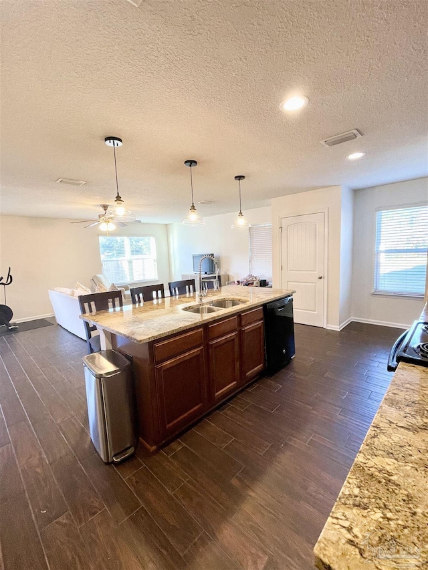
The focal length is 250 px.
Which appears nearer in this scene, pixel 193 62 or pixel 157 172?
pixel 193 62

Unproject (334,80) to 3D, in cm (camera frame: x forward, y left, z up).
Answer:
(156, -75, 127)

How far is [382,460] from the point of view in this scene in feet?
2.18

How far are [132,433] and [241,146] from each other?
2716mm

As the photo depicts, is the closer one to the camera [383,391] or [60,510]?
[60,510]

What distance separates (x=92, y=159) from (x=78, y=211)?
3395 mm

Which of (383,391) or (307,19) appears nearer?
(307,19)

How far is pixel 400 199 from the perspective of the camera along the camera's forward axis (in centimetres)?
416

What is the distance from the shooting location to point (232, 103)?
1.77m

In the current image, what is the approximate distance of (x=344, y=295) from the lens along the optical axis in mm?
4531

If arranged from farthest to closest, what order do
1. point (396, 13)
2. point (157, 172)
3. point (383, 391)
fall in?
point (157, 172) → point (383, 391) → point (396, 13)

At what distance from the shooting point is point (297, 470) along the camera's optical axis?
1688 millimetres

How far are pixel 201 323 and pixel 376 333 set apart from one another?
138 inches

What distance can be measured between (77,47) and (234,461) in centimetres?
262

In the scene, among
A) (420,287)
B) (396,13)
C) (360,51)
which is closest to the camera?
(396,13)

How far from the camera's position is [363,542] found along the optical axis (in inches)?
18.7

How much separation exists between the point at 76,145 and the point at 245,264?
4.71 m

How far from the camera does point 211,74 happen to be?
1473mm

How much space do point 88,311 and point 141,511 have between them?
207 centimetres

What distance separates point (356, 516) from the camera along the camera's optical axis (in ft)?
1.72

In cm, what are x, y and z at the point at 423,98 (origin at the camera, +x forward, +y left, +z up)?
(179, -149, 132)

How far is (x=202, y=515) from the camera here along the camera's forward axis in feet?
4.66

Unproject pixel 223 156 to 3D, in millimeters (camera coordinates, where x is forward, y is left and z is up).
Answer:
(2729, -105, 1398)
